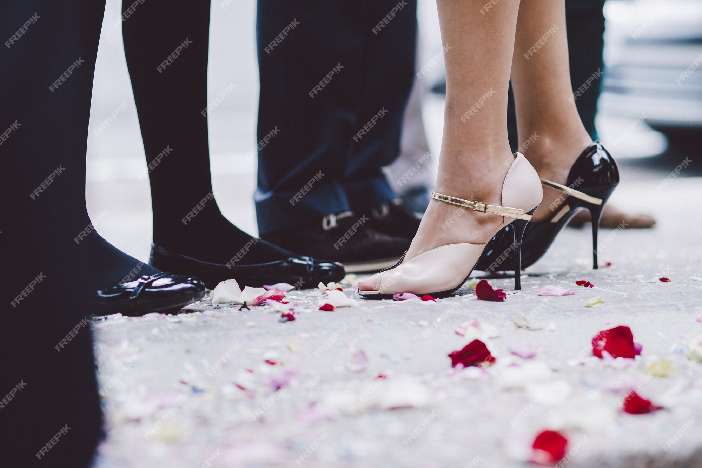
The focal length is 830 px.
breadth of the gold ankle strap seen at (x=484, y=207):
1.0 cm
